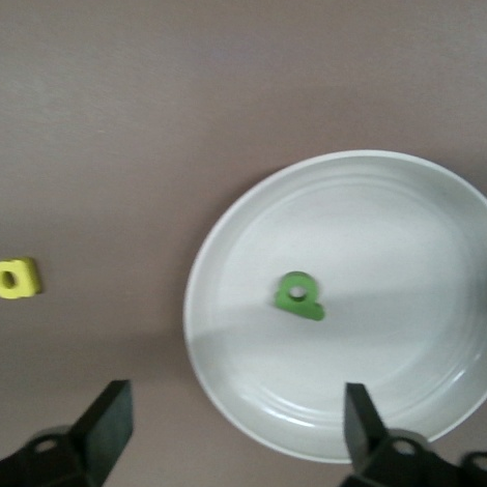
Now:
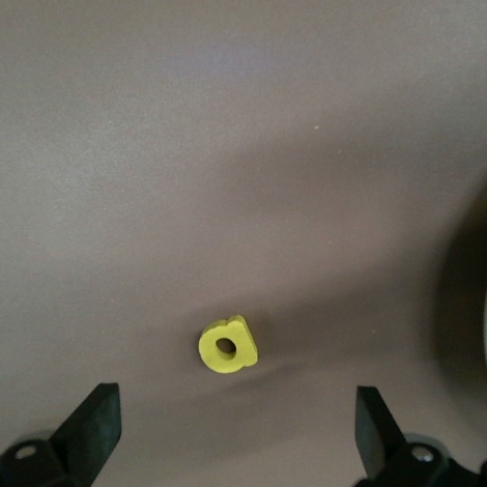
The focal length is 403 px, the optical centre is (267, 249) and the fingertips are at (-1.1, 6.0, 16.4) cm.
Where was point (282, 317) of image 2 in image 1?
[60, 265]
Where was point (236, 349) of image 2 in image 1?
[16, 282]
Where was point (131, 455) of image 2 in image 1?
out of view
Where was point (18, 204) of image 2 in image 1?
out of view
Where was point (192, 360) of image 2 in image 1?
out of view
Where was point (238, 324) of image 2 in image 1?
[22, 263]
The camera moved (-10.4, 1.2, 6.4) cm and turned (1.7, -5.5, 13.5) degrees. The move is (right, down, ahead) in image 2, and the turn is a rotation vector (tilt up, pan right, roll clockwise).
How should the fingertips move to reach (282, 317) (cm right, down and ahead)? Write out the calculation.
Same point in image 1: (60, 265)
Lens distortion: small
Corrected for the turn = (60, 265) rotated by (-1.7, 5.5, -13.5) degrees = (116, 318)
Disparity in x = 116 - 282 = -166 px
Pixels from centre = 116 - 267 = -151 px
Depth = (focal length * move right - pixels from centre * move ahead) / disparity = (403 * (-10.4) - (-151) * 6.4) / (-166) = (-4191.2 - (-966.4)) / (-166) = -3224.8 / (-166) = 19.4 cm
Right of the camera = (x - centre x) * depth / focal length = (282 - 267) * 19.4 / 403 = 0.7 cm
Down from the camera = (y - centre y) * depth / focal length = (317 - 249) * 19.4 / 403 = 3.3 cm
From the fingertips = (right, down, depth) - fingertips = (0.7, 3.3, 19.4) - (-1.1, 6.0, 16.4) = (1.8, -2.7, 3.0) cm
Between the fingers? no
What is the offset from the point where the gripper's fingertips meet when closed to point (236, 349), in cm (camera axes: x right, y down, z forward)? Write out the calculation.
Same point in image 1: (16, 282)
Lens distortion: small
Corrected for the turn = (16, 282) rotated by (-1.7, 5.5, -13.5) degrees = (80, 343)
Disparity in x = 80 - 236 = -156 px
Pixels from centre = 80 - 267 = -187 px
Depth = (focal length * move right - pixels from centre * move ahead) / disparity = (403 * (-10.4) - (-187) * 6.4) / (-156) = (-4191.2 - (-1196.8)) / (-156) = -2994.4 / (-156) = 19.2 cm
Right of the camera = (x - centre x) * depth / focal length = (236 - 267) * 19.2 / 403 = -1.5 cm
Down from the camera = (y - centre y) * depth / focal length = (349 - 249) * 19.2 / 403 = 4.8 cm
From the fingertips = (right, down, depth) - fingertips = (-1.5, 4.8, 19.2) - (-1.1, 6.0, 16.4) = (-0.4, -1.2, 2.8) cm
Between the fingers? no
